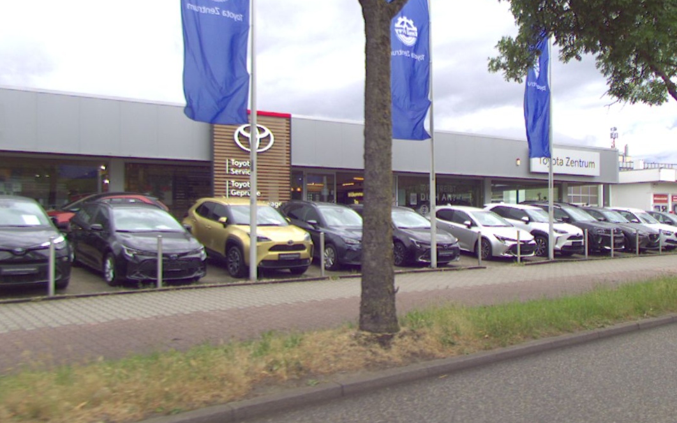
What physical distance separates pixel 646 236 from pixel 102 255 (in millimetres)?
18462

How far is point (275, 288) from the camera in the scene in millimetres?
11549

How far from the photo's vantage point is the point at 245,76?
1264 centimetres

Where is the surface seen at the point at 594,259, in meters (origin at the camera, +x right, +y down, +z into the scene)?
(7.75, 1.40, 18.69)

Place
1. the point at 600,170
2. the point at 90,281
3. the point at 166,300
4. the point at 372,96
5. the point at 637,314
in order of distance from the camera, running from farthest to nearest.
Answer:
1. the point at 600,170
2. the point at 90,281
3. the point at 166,300
4. the point at 637,314
5. the point at 372,96

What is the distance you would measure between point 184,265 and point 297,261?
105 inches

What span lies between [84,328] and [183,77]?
215 inches

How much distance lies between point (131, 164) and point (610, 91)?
49.6 feet

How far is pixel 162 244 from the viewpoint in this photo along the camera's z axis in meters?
11.5

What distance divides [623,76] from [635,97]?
6.75 feet

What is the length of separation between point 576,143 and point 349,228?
52.0 feet

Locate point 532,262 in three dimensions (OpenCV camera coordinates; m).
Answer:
(5.45, 1.38, 17.43)

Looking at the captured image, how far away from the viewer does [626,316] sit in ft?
27.6

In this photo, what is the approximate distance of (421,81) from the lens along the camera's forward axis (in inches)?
609

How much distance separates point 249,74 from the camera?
41.6ft

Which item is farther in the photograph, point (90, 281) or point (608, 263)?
point (608, 263)

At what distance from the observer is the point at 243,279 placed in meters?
12.6

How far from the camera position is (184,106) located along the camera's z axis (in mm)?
11728

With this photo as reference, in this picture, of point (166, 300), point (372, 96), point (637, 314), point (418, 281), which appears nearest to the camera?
point (372, 96)

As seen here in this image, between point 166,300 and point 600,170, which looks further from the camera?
point 600,170

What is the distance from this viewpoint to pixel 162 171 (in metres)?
21.0

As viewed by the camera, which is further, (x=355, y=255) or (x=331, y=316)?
(x=355, y=255)

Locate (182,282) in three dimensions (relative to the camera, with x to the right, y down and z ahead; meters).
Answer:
(-2.99, 1.32, 12.43)
